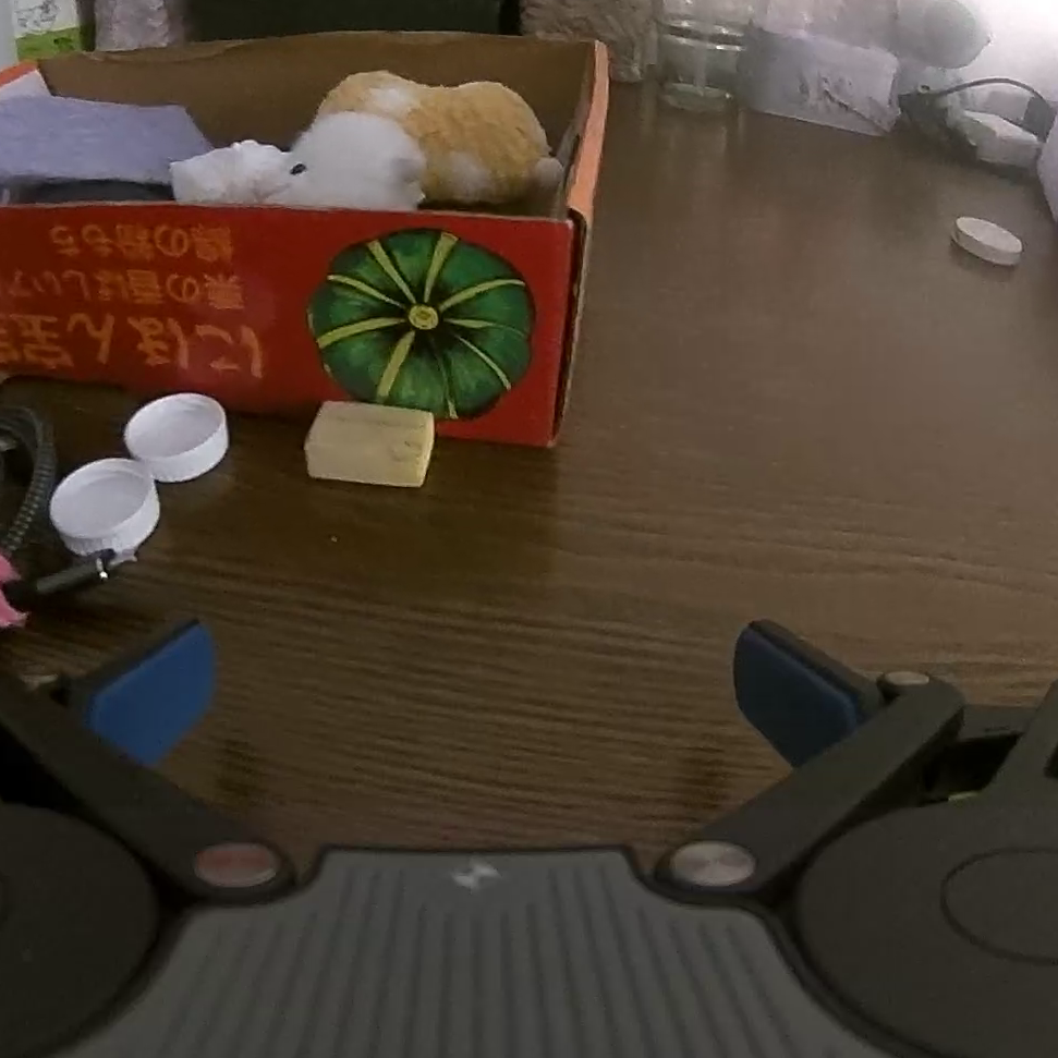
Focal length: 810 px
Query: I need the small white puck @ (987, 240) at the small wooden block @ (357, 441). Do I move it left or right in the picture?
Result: Left
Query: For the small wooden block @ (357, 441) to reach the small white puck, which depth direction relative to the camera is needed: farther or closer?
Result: Farther
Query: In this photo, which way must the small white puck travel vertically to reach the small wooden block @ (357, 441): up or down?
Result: Down
